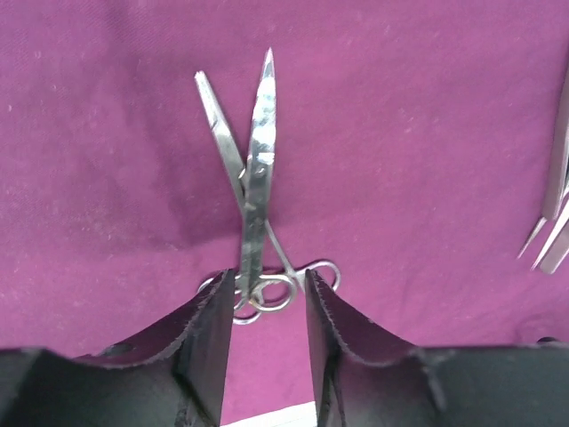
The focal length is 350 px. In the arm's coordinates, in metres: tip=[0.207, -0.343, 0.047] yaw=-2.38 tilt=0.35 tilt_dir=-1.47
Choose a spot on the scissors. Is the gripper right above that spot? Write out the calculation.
Scissors: pixel (253, 169)
Spot straight below the gripper: (260, 234)
Offset right in the image ≈ -0.002 m
Offset up in the image ≈ 0.036 m
Image right, in the arm's axes = (cos(yaw), sin(yaw)) = (cos(-2.38), sin(-2.38)) = (-0.724, -0.690)
Image up, in the arm's axes = (-sin(yaw), cos(yaw)) = (0.690, -0.724)
Move = offset right * image right + offset up * image up = -0.002 * (-0.724, -0.690) + 0.036 * (0.690, -0.724) = (0.026, -0.025) m
Target = tip + move = (0.207, -0.343) + (0.026, -0.025) = (0.233, -0.368) m
Distance to move = sqrt(0.026^2 + (-0.025)^2) = 0.036 m
Lined up (within 0.02 m)? 0.036 >= 0.02, so no
